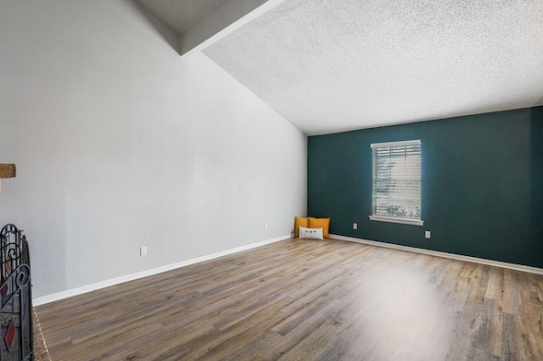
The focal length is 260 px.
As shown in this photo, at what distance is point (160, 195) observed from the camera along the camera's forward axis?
370 centimetres

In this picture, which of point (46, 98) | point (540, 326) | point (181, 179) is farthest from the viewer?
point (181, 179)

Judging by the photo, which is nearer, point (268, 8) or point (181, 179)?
point (268, 8)

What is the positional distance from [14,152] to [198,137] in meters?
2.14

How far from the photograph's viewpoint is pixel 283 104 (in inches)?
206

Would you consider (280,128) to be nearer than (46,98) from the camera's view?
No

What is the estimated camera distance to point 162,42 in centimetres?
377

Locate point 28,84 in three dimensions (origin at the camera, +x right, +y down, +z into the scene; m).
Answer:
(-2.49, -0.98, 2.69)

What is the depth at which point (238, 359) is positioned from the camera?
188 cm

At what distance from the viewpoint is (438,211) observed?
4676 mm

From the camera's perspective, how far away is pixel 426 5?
8.55ft

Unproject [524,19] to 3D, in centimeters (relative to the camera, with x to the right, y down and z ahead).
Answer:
(242, -154, 256)

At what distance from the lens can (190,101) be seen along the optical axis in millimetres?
4071

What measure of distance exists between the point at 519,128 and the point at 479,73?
1.37 m

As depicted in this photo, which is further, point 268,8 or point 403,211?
point 403,211

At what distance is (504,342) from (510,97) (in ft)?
10.9

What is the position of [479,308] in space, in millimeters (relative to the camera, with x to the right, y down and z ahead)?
(2122, 1300, 2689)

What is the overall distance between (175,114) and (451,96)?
161 inches

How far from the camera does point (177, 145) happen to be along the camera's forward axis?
153 inches

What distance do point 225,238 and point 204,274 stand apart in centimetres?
106

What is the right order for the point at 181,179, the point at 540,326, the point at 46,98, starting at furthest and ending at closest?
the point at 181,179 > the point at 46,98 > the point at 540,326

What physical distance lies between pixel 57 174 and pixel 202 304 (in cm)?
210

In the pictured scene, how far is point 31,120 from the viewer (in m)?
2.70
